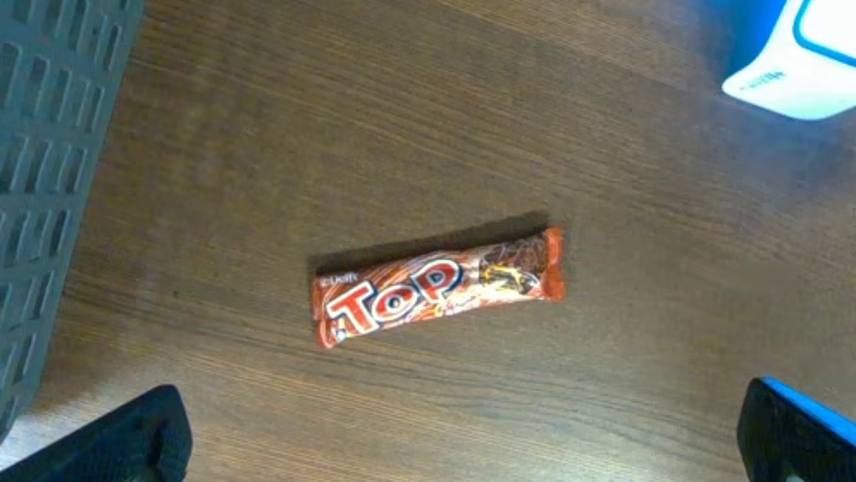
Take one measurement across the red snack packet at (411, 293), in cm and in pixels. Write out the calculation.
True size ≈ 17.4 cm
Endpoints: (314, 313), (558, 263)
Size in the image = √((558 − 314)² + (313 − 263)²) = 249 px
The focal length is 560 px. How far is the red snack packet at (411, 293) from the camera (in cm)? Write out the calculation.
Depth = focal length × true size ÷ size in the image = 560 × 17.4 ÷ 249 = 39.1 cm
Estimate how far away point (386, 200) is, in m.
0.394
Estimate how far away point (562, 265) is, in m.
0.413
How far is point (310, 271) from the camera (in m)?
0.386
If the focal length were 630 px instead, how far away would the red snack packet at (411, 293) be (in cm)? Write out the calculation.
Depth = focal length × true size ÷ size in the image = 630 × 17.4 ÷ 249 = 44.0 cm
